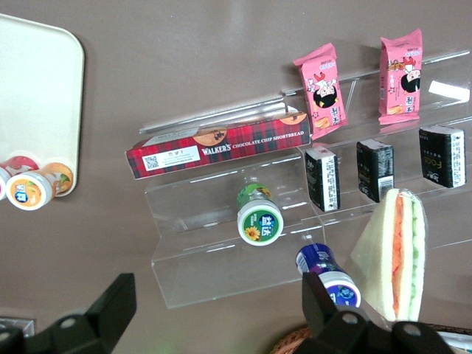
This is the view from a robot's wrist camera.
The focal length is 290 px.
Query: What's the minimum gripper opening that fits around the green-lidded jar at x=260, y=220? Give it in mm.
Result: I'd say 52 mm.
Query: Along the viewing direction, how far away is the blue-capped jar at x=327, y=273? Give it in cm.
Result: The camera is 30.7 cm from the blue-capped jar at x=327, y=273.
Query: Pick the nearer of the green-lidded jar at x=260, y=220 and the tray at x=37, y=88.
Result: It's the green-lidded jar.
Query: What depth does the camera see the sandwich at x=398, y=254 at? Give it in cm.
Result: Depth: 31.2 cm.
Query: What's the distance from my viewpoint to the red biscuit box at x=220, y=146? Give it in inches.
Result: It's roughly 14.5 in from the lens.
